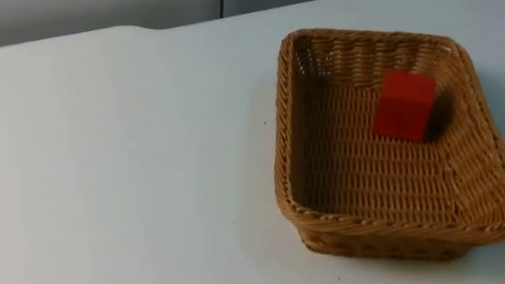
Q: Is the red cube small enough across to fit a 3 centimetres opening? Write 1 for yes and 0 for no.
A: 0
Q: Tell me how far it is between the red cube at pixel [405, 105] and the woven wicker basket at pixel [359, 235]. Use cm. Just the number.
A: 17.6
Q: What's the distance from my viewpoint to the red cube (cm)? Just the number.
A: 55.6
